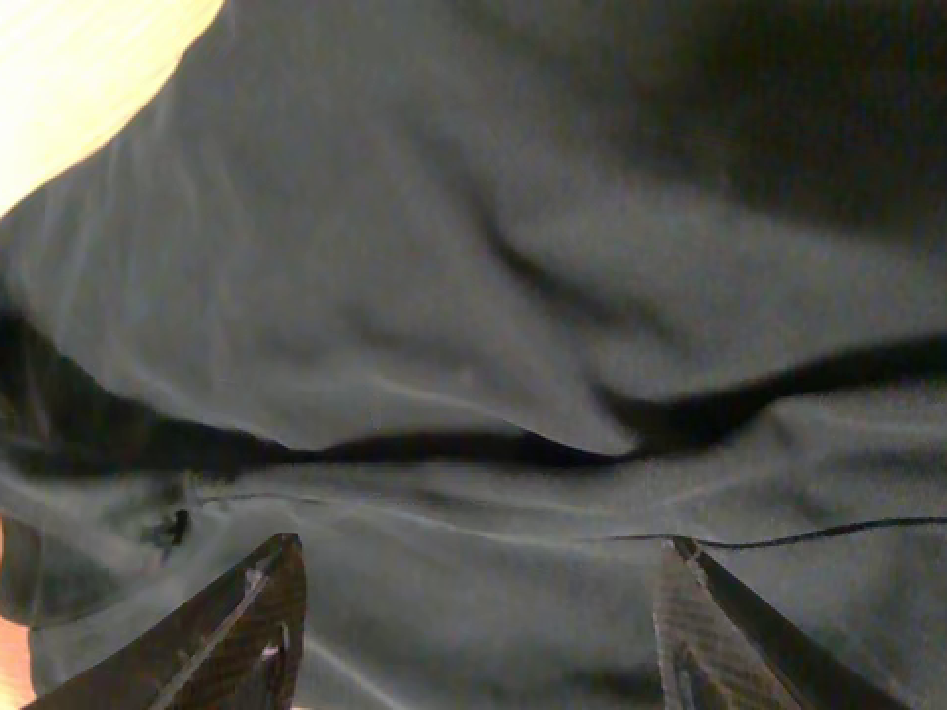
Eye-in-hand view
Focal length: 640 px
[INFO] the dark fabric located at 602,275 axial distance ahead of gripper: 10.2 cm
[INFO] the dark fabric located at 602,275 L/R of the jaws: Right
